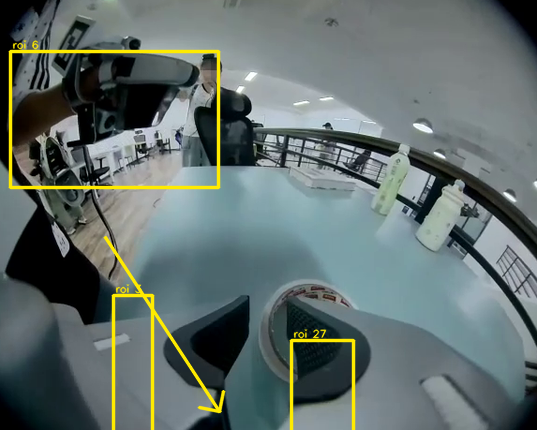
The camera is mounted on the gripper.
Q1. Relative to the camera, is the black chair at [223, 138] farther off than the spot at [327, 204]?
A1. yes

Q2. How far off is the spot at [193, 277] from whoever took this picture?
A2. 15.1 cm

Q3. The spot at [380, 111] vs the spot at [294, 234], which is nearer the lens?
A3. the spot at [294, 234]

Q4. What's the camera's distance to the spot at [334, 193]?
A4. 48.5 cm

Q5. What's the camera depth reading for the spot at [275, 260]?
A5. 19.2 cm

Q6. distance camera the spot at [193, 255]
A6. 17.9 cm

